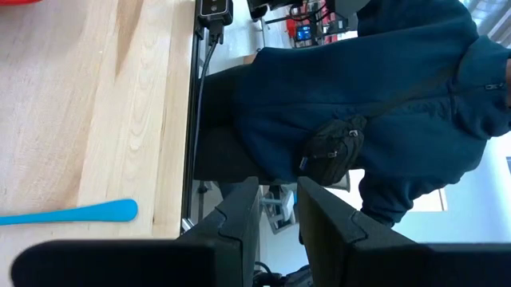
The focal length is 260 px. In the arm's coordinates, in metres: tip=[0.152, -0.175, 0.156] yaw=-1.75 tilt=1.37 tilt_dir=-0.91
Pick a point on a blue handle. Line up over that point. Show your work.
Blue handle: pixel (117, 210)
Going straight down, the gripper lands at: (3, 215)
Gap right in the picture ≈ 0.083 m
Gap up in the picture ≈ 0.020 m
Picture right, in the arm's axes = (cos(yaw), sin(yaw)) = (cos(-1.75), sin(-1.75)) = (-0.178, -0.984)
Picture up, in the arm's axes = (-sin(yaw), cos(yaw)) = (0.984, -0.178)
Move = gap right * picture right + gap up * picture up = 0.083 * (-0.178, -0.984) + 0.020 * (0.984, -0.178) = (0.005, -0.085) m
Target = tip + move = (0.152, -0.175) + (0.005, -0.085) = (0.157, -0.260) m
Distance to move = sqrt(0.005^2 + (-0.085)^2) = 0.085 m
Lined up already (within 0.02 m)? 0.085 >= 0.02, so no
